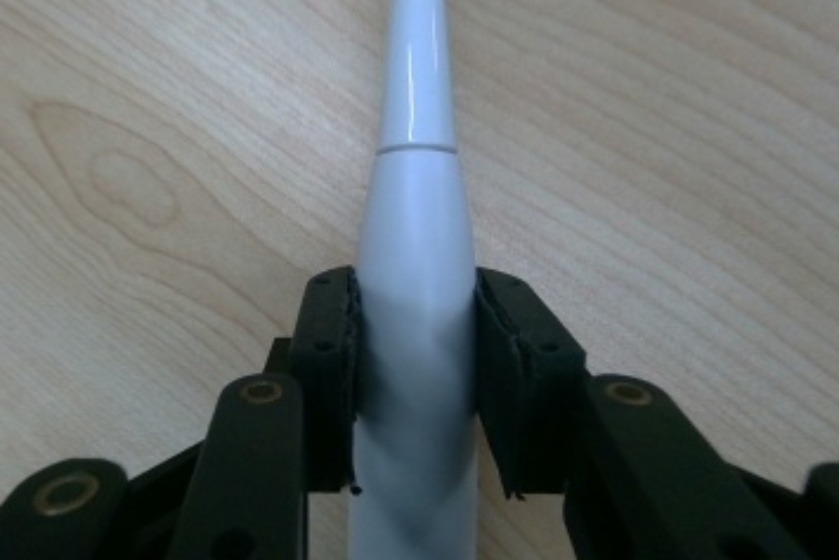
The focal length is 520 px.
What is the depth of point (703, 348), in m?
0.115
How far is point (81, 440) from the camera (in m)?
0.121
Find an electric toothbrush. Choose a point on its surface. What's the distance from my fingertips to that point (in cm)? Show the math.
Where the fingertips would meet: pixel (408, 306), depth ~ 11.2 cm
Electric toothbrush: pixel (414, 265), depth ~ 8.7 cm
Forward = object depth - fingertip depth = 8.7 - 11.2 = -2.5 cm
Right of the fingertips ~ -0.1 cm
Down from the fingertips ~ -0.8 cm
Distance = sqrt(forward**2 + right**2 + down**2) = sqrt((-2.5)**2 + (-0.1)**2 + (-0.8)**2) = 2.6 cm
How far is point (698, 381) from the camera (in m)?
0.115
